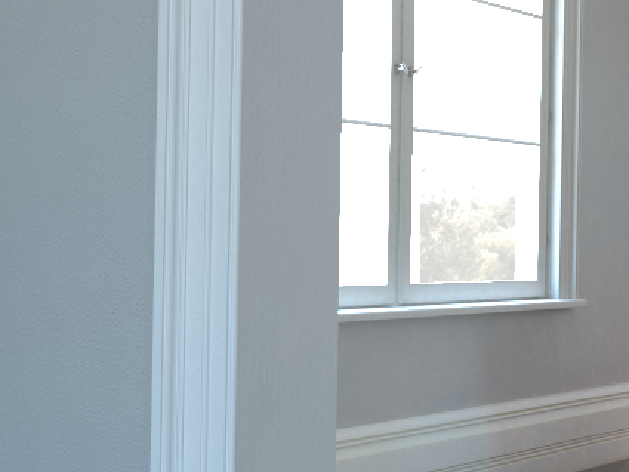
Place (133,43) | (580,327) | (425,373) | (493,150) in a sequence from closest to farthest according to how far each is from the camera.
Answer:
(133,43)
(425,373)
(580,327)
(493,150)

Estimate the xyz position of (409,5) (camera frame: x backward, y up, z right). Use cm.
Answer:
(-505, 88, 36)

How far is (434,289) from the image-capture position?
17.1 feet

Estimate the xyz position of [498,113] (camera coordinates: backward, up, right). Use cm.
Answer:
(-2588, 240, 357)

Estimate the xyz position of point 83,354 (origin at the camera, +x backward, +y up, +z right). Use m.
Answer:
(-2.00, -0.18, -0.35)

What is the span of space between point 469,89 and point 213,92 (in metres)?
24.8

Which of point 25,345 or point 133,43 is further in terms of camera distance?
point 25,345

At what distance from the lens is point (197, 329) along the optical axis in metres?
1.82

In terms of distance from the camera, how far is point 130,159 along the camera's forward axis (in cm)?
193

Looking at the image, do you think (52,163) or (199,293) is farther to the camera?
(52,163)

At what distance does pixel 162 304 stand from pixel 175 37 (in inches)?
14.7

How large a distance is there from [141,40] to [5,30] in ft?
1.07

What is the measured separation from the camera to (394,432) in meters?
4.91

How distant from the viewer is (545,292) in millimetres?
5927

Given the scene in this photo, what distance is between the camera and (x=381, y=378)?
4880mm

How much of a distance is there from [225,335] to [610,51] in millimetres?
4830

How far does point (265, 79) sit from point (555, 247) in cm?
424

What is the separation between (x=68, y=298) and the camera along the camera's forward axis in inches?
79.5

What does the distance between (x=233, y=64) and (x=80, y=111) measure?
1.09 feet

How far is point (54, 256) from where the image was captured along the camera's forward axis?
204 centimetres

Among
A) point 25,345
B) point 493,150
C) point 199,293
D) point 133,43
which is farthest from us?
point 493,150

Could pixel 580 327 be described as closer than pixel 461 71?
Yes

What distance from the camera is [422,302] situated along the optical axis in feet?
17.0
